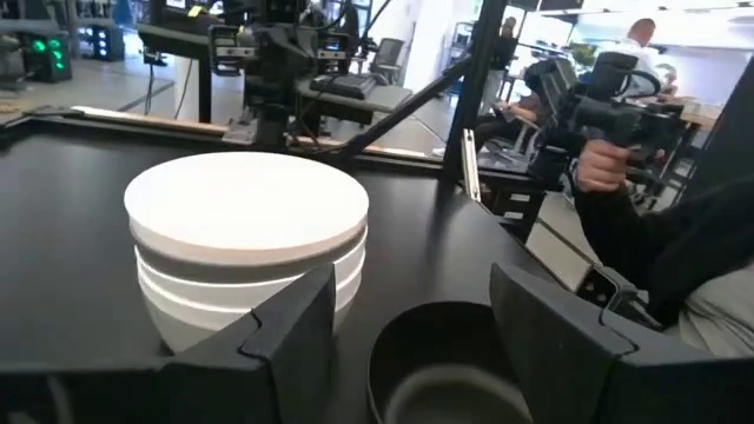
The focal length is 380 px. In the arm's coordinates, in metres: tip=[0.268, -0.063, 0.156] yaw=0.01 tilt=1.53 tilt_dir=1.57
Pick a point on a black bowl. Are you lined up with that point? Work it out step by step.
Black bowl: at (454, 365)
Where the gripper would land if it went straight down: below the picture
Offset right in the picture ≈ 0.076 m
Offset up in the picture ≈ 0.137 m
Picture right, in the arm's axes = (cos(yaw), sin(yaw)) = (cos(0.01), sin(0.01)) = (1.000, 0.010)
Picture up, in the arm's axes = (-sin(yaw), cos(yaw)) = (-0.010, 1.000)
Move = offset right × picture right + offset up × picture up = 0.076 × (1.000, 0.010) + 0.137 × (-0.010, 1.000) = (0.075, 0.138) m
Goal = tip + move = (0.268, -0.063) + (0.075, 0.138) = (0.343, 0.075) m
Distance to move = √(0.075² + 0.138²) = 0.157 m
Lined up (within 0.02 m)? 0.157 ≥ 0.02, so no
